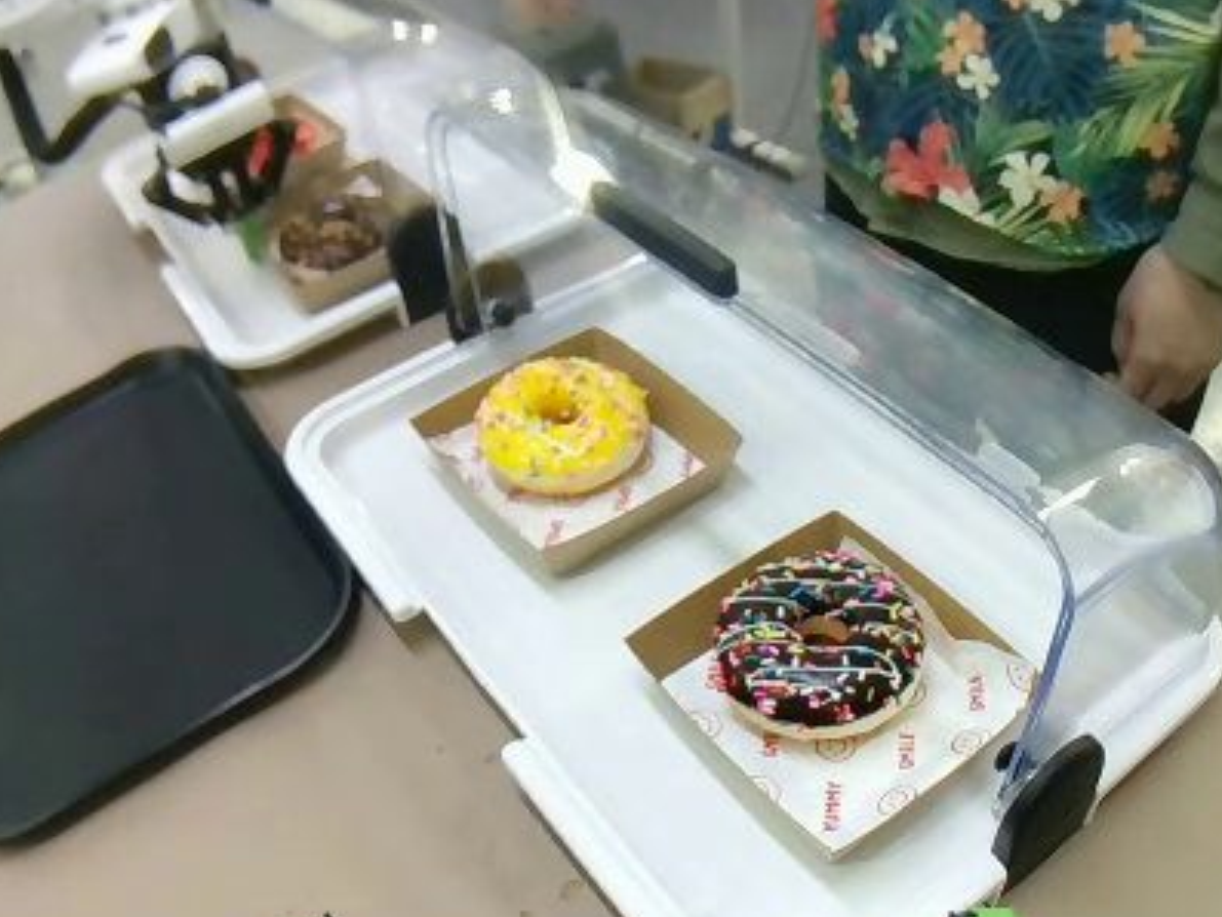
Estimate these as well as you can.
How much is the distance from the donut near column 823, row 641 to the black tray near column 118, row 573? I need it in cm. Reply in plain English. Roughly 39.9 cm.
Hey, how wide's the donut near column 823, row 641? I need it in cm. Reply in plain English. I'd say 9.0 cm.
